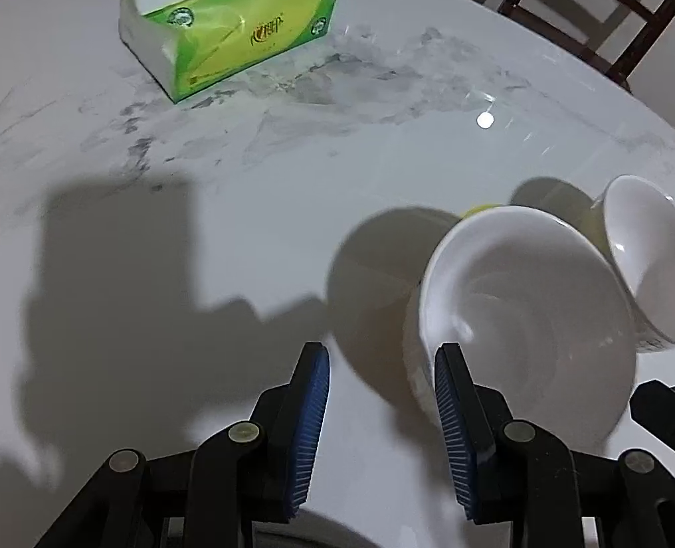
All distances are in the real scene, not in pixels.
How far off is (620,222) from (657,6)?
3.010ft

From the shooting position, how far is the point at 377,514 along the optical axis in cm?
16.7

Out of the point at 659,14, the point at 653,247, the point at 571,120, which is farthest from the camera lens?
the point at 659,14

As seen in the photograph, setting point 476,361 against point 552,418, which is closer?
point 552,418

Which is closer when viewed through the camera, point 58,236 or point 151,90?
point 58,236

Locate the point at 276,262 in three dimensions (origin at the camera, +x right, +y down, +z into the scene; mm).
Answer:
(-31, -6, 206)

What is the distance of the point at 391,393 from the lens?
192 mm

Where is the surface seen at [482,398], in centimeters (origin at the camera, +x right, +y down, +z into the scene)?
(3.4, 3.0, 9.0)

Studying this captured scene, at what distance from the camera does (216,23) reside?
201 millimetres

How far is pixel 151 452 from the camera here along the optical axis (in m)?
0.159

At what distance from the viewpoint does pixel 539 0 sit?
73.9 centimetres

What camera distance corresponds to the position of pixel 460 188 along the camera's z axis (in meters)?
0.249

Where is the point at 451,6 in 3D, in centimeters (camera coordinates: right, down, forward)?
(11.3, -27.9, 34.8)

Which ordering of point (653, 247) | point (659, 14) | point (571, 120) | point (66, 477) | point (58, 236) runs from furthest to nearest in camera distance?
point (659, 14) → point (571, 120) → point (653, 247) → point (58, 236) → point (66, 477)

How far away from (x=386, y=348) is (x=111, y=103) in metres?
0.230

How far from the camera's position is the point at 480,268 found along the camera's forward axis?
188mm

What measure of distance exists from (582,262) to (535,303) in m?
0.035

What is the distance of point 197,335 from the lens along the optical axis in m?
0.185

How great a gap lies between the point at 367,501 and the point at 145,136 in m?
0.233

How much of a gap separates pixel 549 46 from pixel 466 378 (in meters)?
0.439

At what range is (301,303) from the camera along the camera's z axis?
0.201 metres

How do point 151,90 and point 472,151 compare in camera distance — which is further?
point 472,151

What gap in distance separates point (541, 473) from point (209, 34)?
252 mm
